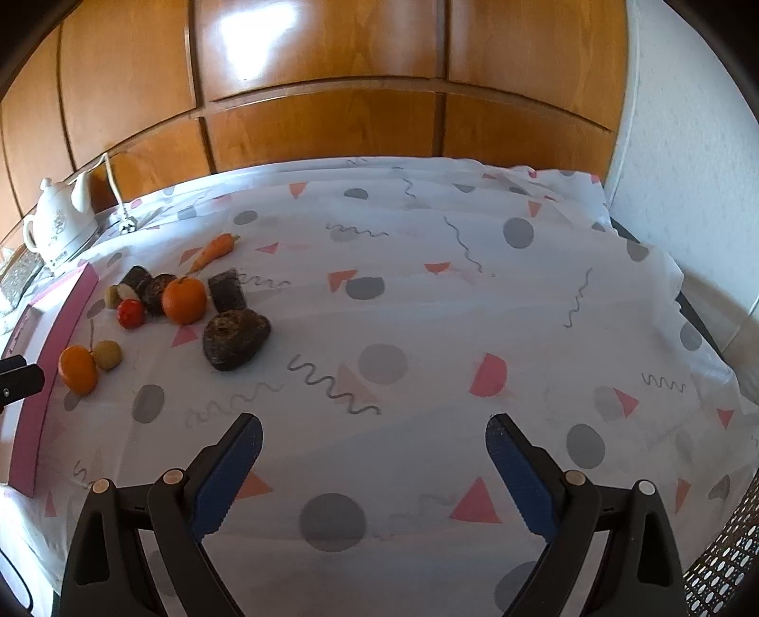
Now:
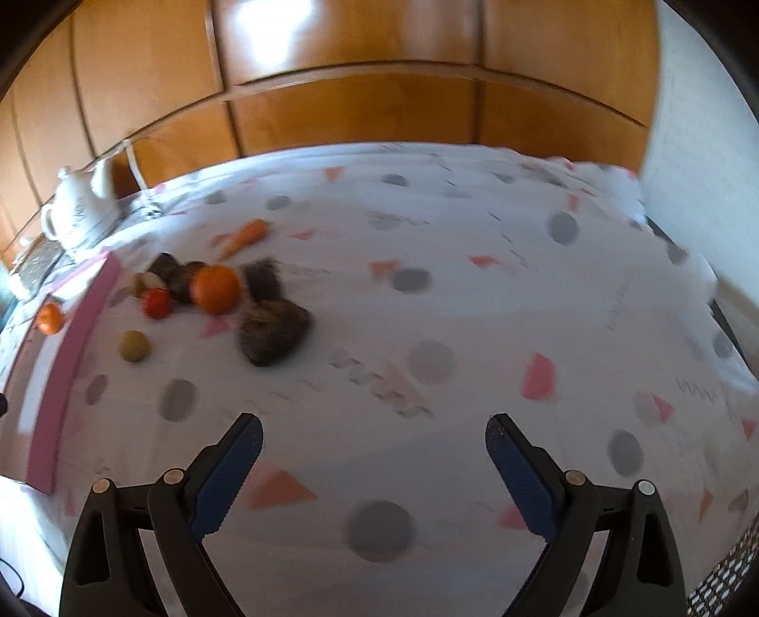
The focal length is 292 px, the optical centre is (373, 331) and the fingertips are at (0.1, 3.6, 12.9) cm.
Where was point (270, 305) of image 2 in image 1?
[234, 314]
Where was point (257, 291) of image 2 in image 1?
[222, 301]
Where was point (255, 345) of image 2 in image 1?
[219, 352]
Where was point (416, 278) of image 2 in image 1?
[372, 287]
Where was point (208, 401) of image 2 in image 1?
[176, 404]
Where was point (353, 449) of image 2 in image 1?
[307, 445]
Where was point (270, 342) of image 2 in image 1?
[233, 349]
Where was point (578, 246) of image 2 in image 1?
[535, 249]
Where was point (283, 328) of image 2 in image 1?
[245, 335]
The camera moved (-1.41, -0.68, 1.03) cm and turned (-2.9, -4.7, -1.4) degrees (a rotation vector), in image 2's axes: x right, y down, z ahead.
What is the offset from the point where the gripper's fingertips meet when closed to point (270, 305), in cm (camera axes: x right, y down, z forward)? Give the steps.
Match in image 1: (234, 314)
Lens distortion: small
With the camera's turn undone = (234, 314) rotated by (2.9, 4.7, 1.4) degrees = (262, 297)
Shift in x = 262 - 270 = -8 px, too small to triangulate
Depth ~ 17.4 cm
Right of the camera ~ -6.5 cm
Down from the camera ~ -1.6 cm
From the fingertips = (right, down, depth) - fingertips = (-6.5, -1.6, 17.4) - (0.1, 3.6, 12.9) = (-6.6, -5.2, 4.5) cm
Would closing now pinch that exact spot? no
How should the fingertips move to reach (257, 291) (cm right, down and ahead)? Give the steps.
Match in image 1: (222, 301)
Lens distortion: too large to triangulate
Depth ~ 19.2 cm
Right of the camera ~ -8.1 cm
Down from the camera ~ -2.8 cm
From the fingertips = (right, down, depth) - fingertips = (-8.1, -2.8, 19.2) - (0.1, 3.6, 12.9) = (-8.2, -6.4, 6.3) cm
Would closing now pinch that exact spot? no
